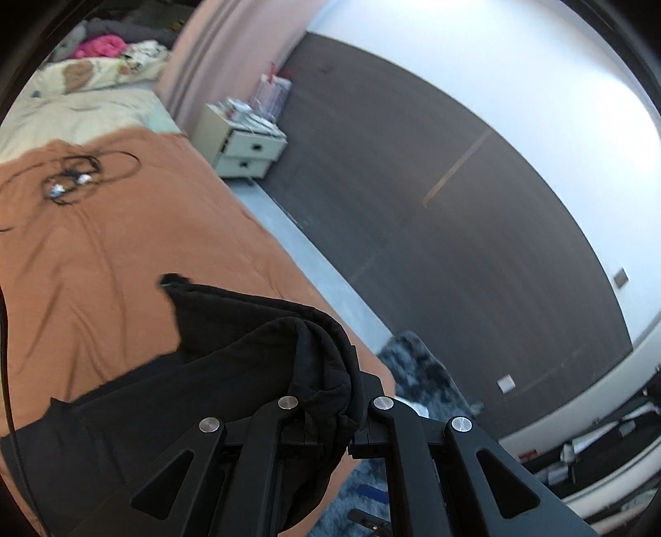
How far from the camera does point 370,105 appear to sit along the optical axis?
1059 mm

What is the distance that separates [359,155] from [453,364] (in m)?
1.22

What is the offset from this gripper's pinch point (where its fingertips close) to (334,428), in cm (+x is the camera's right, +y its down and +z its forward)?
(0.1, 1.3, -5.5)

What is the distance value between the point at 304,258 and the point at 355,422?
4.369 ft

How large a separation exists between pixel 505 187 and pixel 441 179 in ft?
1.01

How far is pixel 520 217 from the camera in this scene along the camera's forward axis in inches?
34.11

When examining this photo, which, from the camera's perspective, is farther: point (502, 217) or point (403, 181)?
point (403, 181)

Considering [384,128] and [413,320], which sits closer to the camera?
[384,128]

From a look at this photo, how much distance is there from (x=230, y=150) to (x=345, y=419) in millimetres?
1390

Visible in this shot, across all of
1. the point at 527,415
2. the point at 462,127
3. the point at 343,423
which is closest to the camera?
the point at 343,423

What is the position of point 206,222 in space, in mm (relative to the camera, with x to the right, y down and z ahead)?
(-258, -134, 473)

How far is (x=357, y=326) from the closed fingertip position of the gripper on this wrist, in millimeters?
1182

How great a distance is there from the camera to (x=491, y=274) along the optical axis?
3.316 ft

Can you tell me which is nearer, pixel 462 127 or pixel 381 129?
pixel 462 127

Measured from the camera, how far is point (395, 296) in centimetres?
131.3

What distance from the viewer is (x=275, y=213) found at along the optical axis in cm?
147.7

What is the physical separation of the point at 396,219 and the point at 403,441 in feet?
4.02

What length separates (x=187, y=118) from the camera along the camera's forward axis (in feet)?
3.41

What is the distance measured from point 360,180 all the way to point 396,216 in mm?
263

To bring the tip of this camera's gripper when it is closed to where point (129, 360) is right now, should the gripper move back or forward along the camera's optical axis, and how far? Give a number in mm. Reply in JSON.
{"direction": "forward", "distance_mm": 127}

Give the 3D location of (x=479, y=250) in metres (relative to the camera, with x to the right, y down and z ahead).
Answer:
(0.679, -0.165, 1.014)

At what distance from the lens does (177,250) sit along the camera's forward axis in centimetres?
39.4

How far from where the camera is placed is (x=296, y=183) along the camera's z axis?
1.42 meters

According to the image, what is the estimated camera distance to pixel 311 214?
1.43 metres

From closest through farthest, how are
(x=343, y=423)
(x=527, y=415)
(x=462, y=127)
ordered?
(x=343, y=423), (x=462, y=127), (x=527, y=415)

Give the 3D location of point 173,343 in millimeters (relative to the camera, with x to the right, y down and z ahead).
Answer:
(-232, 84, 318)

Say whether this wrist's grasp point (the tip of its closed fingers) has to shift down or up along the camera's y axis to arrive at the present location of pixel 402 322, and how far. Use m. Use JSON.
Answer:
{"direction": "down", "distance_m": 0.164}
